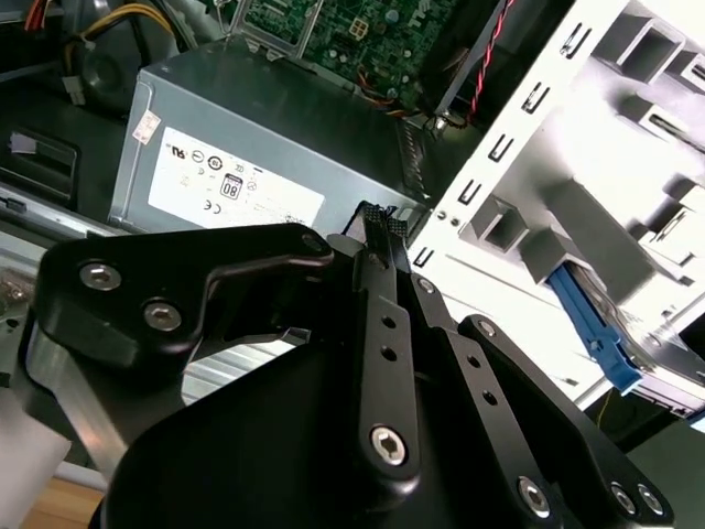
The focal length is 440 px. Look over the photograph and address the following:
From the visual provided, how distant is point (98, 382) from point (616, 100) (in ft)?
1.225

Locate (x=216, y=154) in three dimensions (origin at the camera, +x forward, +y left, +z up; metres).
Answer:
(0.198, 0.061, 0.049)

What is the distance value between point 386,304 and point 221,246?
0.039m

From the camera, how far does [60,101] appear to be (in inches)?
12.49

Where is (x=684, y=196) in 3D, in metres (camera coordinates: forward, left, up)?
(0.345, -0.268, 0.053)

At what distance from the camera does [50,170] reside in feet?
0.682

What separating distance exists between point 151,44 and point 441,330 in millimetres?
316

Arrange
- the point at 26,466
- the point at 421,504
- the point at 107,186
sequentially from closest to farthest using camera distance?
the point at 421,504, the point at 107,186, the point at 26,466

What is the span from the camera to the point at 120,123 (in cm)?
33.3

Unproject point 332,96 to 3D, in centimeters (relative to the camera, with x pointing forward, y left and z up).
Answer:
(28.4, 1.2, 10.8)

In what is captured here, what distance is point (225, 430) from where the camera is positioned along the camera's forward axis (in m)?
0.063

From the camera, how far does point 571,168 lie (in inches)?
13.76

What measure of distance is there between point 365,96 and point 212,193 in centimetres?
15.6

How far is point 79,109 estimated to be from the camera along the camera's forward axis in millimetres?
321

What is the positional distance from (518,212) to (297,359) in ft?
1.047

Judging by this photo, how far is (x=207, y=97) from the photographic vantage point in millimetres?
188

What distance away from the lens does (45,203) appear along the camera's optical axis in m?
0.207

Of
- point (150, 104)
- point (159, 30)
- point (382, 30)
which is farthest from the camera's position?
point (159, 30)

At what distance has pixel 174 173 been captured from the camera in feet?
0.668

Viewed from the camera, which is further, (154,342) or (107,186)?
(107,186)

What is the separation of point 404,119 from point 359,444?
0.969ft

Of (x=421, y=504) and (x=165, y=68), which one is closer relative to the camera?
(x=421, y=504)

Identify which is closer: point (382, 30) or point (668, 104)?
point (382, 30)
